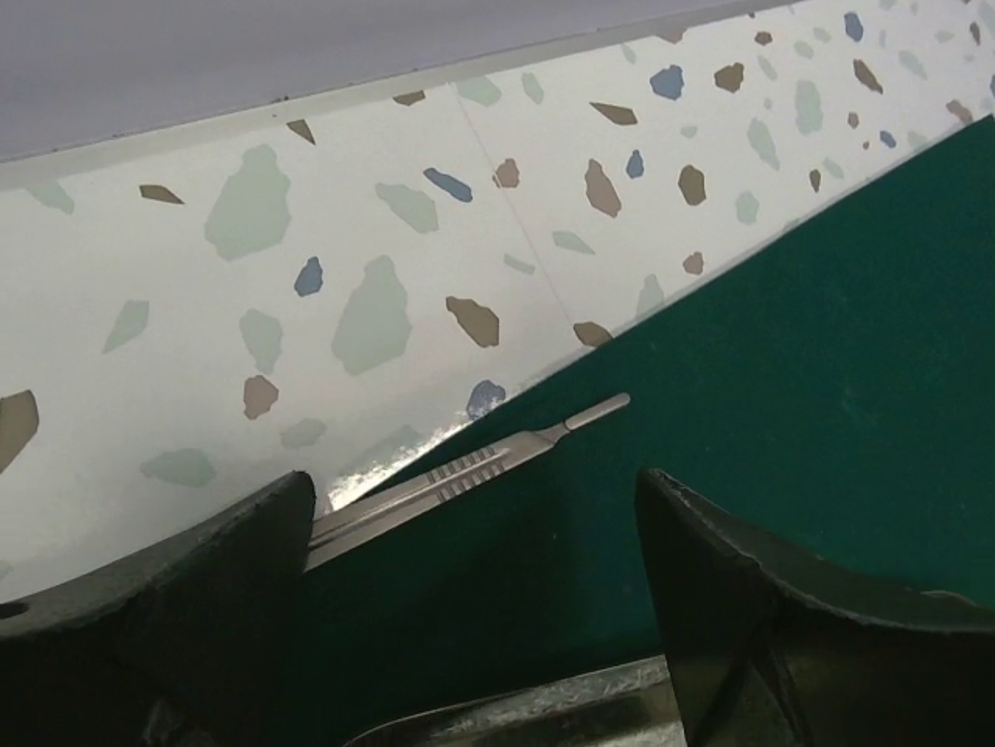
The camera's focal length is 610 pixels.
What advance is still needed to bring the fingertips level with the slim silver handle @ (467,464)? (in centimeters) 1.3 cm
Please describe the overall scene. A slender silver metal tool, resembling a scalpel handle, lies on a dark green surface beside a white area patterned with green, brown and blue flecks. Two dark gripper fingers extend into view from the lower left and lower right. Part of a shiny metallic object is visible at the bottom, and a plain greyish area lies along the top.
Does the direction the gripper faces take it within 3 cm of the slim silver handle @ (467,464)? yes
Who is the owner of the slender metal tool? The photo does not indicate who owns the tool.
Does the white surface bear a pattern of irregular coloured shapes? Yes, the white surface is patterned with irregular coloured shapes.
